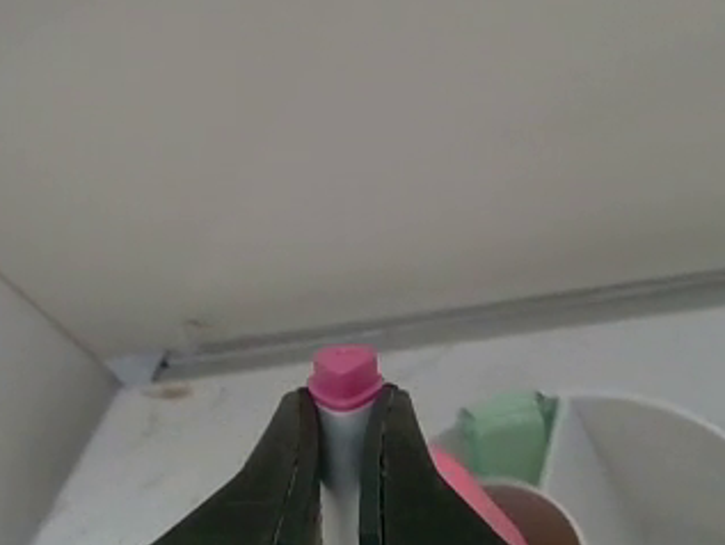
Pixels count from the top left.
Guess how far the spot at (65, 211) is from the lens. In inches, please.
Approximately 20.3 inches.
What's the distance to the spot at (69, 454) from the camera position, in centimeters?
Approximately 60.6 centimeters.
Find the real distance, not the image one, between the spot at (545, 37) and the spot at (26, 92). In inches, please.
Approximately 10.2 inches.
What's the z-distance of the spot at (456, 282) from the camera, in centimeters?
Approximately 46.0 centimeters.
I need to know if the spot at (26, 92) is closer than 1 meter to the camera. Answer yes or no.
Yes.
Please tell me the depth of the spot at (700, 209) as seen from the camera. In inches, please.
Approximately 14.8 inches.
